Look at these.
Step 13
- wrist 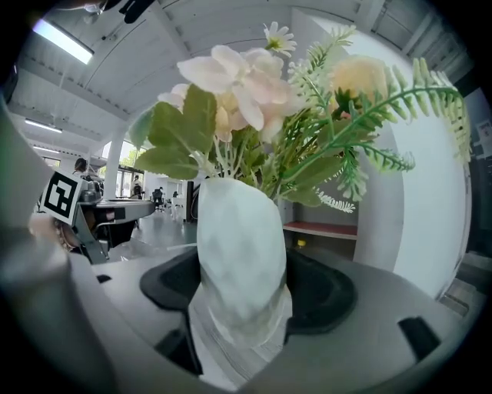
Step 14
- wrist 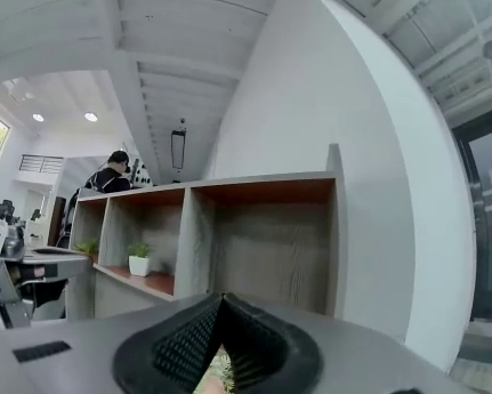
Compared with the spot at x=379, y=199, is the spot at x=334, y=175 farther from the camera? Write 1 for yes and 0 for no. 0
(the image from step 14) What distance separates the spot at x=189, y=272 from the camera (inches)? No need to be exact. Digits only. 11
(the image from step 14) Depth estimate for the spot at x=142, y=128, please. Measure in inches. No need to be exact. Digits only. 93
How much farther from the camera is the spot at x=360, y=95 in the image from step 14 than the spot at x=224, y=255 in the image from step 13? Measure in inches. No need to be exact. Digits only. 10
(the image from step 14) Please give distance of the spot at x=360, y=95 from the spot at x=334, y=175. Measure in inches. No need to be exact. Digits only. 10
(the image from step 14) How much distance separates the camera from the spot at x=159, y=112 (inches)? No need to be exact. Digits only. 85
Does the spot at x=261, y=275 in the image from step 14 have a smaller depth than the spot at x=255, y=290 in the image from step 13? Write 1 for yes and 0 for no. 0
